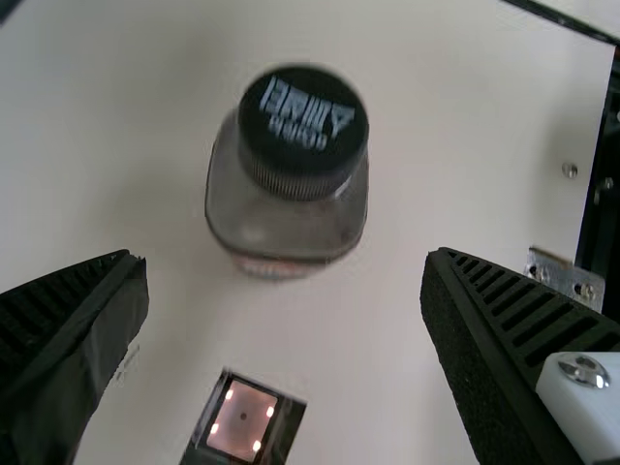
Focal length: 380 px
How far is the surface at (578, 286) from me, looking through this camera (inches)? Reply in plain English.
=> The camera is separated from the surface at (578, 286) by 11.6 inches.
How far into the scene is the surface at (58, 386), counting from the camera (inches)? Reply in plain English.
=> The surface at (58, 386) lies at roughly 2.8 inches from the camera.
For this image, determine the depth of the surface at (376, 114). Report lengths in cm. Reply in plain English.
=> From the viewpoint of this photo, the surface at (376, 114) is 29.7 centimetres away.
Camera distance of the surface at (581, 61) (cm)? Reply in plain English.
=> The distance between the lens and the surface at (581, 61) is 34.2 centimetres.
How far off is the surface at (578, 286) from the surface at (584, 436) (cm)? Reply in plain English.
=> As the crow flies, the surface at (584, 436) to the surface at (578, 286) is 29.5 centimetres.
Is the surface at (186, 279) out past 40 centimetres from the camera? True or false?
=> False
